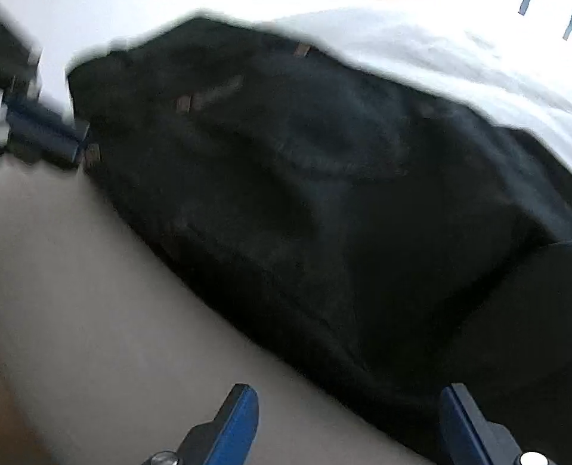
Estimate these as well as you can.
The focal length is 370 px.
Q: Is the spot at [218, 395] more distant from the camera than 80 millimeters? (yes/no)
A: yes
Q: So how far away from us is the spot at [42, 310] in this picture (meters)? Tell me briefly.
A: The estimated depth of the spot at [42, 310] from the camera is 0.177 meters.
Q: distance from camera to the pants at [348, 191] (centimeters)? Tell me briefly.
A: The pants at [348, 191] has a depth from the camera of 21.8 centimeters.
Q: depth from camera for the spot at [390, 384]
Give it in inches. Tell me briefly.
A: From the lens, the spot at [390, 384] is about 6.3 inches away.
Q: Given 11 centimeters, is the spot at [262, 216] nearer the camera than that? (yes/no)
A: no
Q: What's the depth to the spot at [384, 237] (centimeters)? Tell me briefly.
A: Looking through the camera, the spot at [384, 237] is about 19.6 centimeters away.
